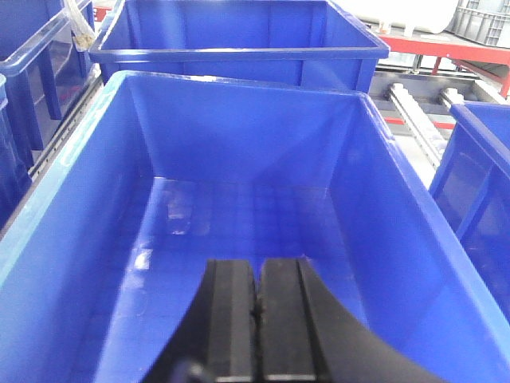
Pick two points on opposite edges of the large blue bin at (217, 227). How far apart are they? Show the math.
Real size ≈ 35.1 cm
Opposite edges: (10, 227), (449, 227)
Size in the image = 449 - 10 = 439 px
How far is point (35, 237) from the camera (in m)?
0.295
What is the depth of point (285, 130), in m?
0.592
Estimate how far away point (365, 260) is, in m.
0.479
